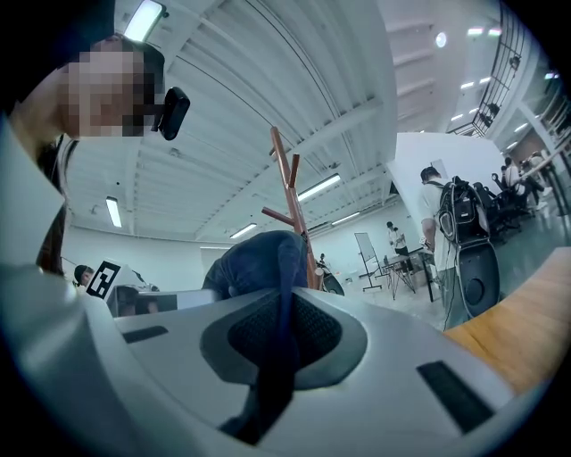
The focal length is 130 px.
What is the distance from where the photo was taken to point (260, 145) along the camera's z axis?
1.90m

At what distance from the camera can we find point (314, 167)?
2.66 meters

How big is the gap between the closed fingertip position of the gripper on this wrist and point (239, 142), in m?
2.20

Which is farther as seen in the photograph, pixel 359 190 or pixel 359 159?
pixel 359 190

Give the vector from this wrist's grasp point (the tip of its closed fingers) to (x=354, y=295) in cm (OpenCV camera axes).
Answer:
(221.4, 221.4, 369.2)

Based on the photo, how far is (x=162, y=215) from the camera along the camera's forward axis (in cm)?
278.4

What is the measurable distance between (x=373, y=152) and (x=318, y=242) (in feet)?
16.20

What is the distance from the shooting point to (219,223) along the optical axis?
4.04 meters

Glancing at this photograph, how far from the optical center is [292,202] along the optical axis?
385mm

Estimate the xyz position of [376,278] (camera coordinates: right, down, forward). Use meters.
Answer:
(3.745, 2.184, 4.818)

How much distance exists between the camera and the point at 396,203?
189.84 inches

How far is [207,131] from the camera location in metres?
1.44

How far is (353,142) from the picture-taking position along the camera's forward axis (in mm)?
2145

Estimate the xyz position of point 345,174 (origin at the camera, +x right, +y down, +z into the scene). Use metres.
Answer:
(1.488, -1.284, 3.099)

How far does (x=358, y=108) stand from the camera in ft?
4.71

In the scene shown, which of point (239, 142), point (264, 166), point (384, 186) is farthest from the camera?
point (384, 186)

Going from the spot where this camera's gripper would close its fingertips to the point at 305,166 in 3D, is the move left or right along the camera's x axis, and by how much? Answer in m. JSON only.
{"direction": "right", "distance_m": 0.396}

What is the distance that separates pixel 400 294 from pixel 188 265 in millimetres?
6391

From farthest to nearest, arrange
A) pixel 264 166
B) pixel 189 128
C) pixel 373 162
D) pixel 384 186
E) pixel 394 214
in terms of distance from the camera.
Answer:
pixel 394 214, pixel 384 186, pixel 373 162, pixel 264 166, pixel 189 128

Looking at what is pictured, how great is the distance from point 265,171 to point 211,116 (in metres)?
1.30

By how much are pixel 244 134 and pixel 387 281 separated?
5569 millimetres

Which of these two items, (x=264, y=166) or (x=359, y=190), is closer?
(x=264, y=166)

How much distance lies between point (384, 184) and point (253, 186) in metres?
3.84

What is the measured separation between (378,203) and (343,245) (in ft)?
8.04

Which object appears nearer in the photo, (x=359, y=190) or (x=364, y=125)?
(x=364, y=125)

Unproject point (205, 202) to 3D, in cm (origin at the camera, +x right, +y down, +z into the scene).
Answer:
(-188.6, -55.2, 286.3)

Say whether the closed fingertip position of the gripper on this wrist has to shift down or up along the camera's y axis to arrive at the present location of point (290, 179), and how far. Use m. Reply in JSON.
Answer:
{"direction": "up", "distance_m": 0.187}
